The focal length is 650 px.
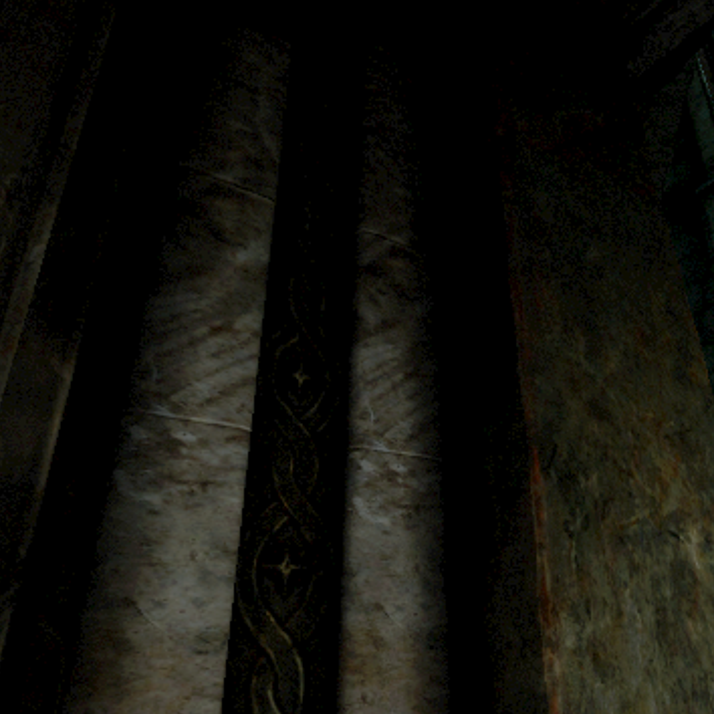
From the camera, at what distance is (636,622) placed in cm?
107

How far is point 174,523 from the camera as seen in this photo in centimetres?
102

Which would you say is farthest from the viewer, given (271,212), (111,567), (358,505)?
(271,212)

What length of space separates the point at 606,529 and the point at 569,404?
23cm

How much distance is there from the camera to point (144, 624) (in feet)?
3.12

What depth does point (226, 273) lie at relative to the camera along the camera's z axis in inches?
47.6

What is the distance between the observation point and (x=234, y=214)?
126 cm

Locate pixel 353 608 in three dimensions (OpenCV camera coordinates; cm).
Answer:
(0, 41, 110)

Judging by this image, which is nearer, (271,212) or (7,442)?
(7,442)

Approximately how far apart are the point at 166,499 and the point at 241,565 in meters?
0.17

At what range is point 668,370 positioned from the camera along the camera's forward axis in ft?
4.52

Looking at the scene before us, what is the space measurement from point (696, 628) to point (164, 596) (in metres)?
0.91

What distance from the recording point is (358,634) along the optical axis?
1083mm

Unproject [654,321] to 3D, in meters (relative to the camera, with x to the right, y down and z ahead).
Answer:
(0.69, -0.08, 1.42)

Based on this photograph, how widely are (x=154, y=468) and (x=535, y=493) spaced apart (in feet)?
2.00

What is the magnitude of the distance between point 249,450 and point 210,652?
306mm

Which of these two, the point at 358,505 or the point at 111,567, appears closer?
the point at 111,567

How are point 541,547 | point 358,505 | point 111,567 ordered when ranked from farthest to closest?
point 358,505, point 541,547, point 111,567

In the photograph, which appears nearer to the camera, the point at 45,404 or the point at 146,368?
the point at 45,404

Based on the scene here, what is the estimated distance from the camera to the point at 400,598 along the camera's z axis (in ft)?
3.74

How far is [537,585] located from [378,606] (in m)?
0.27

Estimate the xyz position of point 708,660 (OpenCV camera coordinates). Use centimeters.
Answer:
(64, 55, 112)

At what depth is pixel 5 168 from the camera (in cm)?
95
